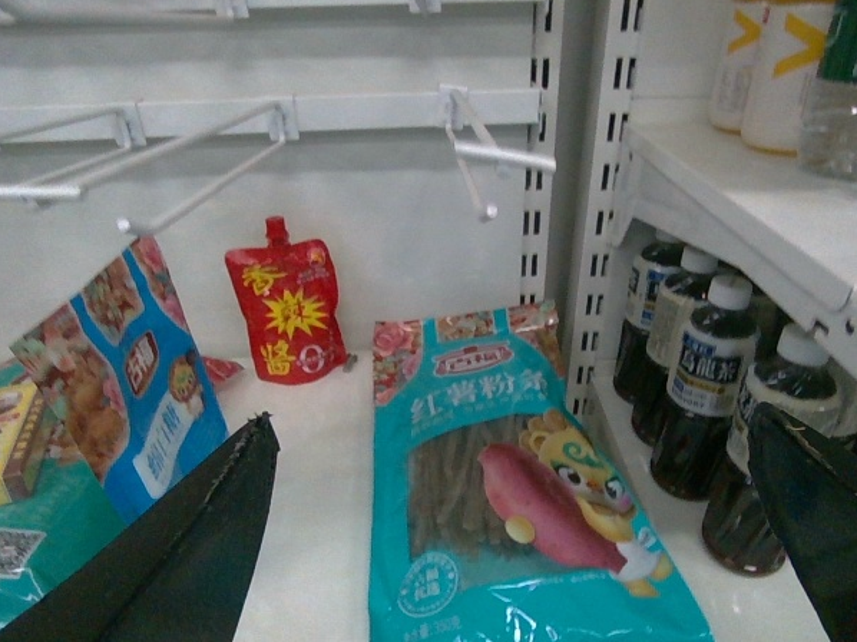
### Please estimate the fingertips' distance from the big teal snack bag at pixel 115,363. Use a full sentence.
Measured at the fingertips, my distance to the big teal snack bag at pixel 115,363 is 28.5 cm.

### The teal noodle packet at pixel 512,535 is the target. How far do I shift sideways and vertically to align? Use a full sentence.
Aligning the claw with the teal noodle packet at pixel 512,535 in the end effector's frame takes 2.9 cm right and 24.5 cm down.

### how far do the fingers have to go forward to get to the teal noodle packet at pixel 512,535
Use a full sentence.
The forward distance from the fingertips along the approach axis to the teal noodle packet at pixel 512,535 is 17.3 cm.

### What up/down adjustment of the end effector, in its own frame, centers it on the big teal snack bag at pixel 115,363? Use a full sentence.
In gripper coordinates, the vertical correction needed to align with the big teal snack bag at pixel 115,363 is 11.1 cm down.

